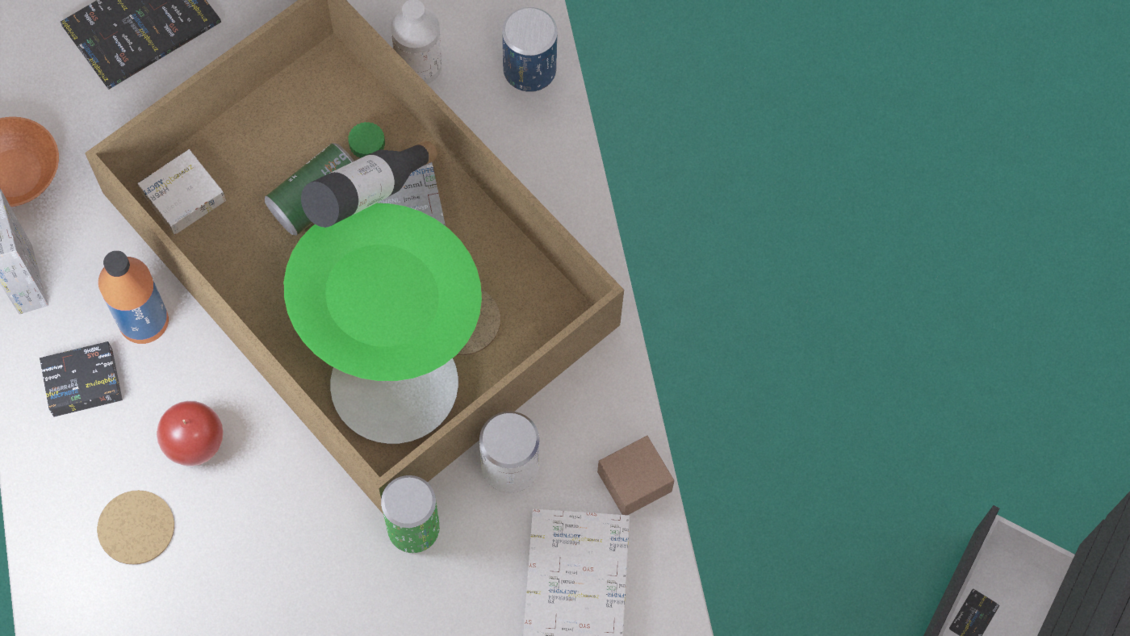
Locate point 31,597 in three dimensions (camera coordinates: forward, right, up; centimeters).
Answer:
(247.5, -66.4, -34.8)

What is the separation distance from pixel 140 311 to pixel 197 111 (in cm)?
31.9

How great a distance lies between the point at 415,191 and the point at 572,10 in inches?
51.06

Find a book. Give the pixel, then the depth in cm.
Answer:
[135,32], 277.0 cm

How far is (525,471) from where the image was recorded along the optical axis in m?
2.470

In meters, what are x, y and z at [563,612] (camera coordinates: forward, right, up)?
(2.464, -0.002, -0.364)

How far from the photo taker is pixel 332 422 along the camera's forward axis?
8.418 feet

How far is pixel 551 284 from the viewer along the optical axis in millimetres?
2645

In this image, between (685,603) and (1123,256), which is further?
(1123,256)

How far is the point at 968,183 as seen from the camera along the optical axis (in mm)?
3758

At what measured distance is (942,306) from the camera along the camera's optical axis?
12.013 ft

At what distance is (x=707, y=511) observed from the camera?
3.505 metres

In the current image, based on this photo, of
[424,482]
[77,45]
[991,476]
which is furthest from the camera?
[991,476]

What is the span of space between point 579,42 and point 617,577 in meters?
1.623

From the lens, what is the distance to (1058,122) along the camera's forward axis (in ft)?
12.502

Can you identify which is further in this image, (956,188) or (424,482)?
(956,188)

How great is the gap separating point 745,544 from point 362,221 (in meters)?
1.204

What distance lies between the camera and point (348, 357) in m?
2.479
